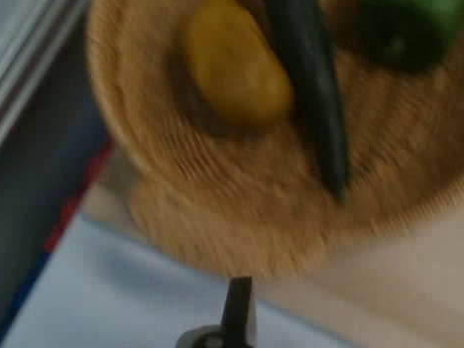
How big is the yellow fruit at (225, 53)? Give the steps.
True size ~ 8.9 cm
Endpoints: (198, 7), (268, 124)
Size in the image = sqrt((268 - 198)**2 + (124 - 7)**2) = 136 px
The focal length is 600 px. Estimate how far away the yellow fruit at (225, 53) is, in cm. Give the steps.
Distance from the camera = focal length * true size / size in the image = 600 * 8.9 / 136 = 39.3 cm
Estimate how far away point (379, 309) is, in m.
0.373
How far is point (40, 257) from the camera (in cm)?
69.4
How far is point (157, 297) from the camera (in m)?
0.384
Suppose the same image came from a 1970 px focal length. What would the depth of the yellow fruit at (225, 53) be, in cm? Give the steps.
Distance from the camera = focal length * true size / size in the image = 1970 * 8.9 / 136 = 128.9 cm
